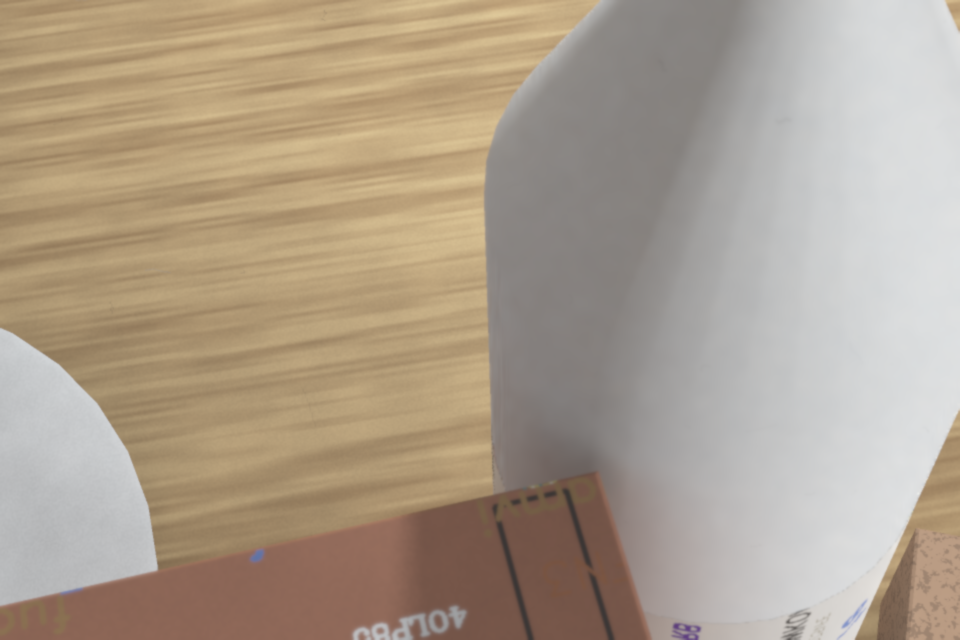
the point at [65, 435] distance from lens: 48.6 centimetres
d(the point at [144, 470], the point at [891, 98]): 33.4 centimetres
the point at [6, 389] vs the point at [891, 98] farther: the point at [6, 389]
